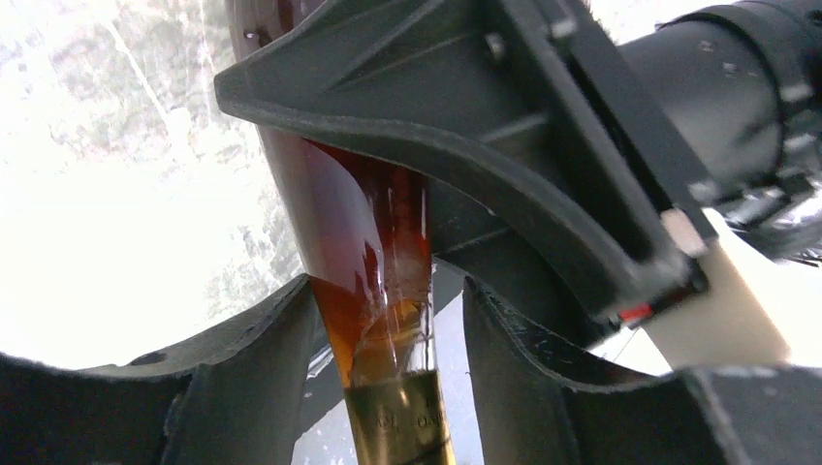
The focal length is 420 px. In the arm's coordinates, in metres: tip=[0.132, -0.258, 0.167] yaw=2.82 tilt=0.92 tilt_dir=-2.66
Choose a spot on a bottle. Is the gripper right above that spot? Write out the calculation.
Bottle: pixel (355, 199)
Spot straight below the gripper: (233, 211)
Offset right in the picture ≈ -0.023 m, ignoring height (the point only appears right of the landing spot because of the viewpoint)
Offset up in the picture ≈ 0.035 m
Picture right, in the arm's axes = (cos(yaw), sin(yaw)) = (cos(2.82), sin(2.82)) = (-0.949, 0.316)
Picture up, in the arm's axes = (-sin(yaw), cos(yaw)) = (-0.316, -0.949)
Move = offset right * picture right + offset up * picture up = -0.023 * (-0.949, 0.316) + 0.035 * (-0.316, -0.949) = (0.011, -0.040) m
Target = tip + move = (0.132, -0.258) + (0.011, -0.040) = (0.143, -0.298) m
Distance to move = sqrt(0.011^2 + (-0.040)^2) = 0.041 m
Lined up (within 0.02 m)? 0.041 >= 0.02, so no
